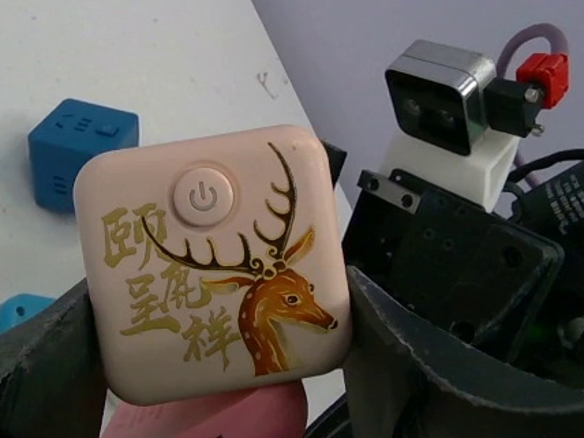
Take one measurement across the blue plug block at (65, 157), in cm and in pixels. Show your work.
Physical size ≈ 7.8 cm
Opposite edges: (34, 189), (112, 109)
Apparent size = √((112 - 34)² + (189 - 109)²) = 112 px
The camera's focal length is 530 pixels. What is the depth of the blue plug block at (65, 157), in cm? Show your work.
Depth = focal length × physical size / apparent size = 530 × 7.8 / 112 = 36.9 cm
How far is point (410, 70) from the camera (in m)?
0.228
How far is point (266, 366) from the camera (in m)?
0.114
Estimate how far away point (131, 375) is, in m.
0.112
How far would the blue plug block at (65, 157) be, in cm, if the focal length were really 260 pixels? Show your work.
Depth = focal length × physical size / apparent size = 260 × 7.8 / 112 = 18.1 cm
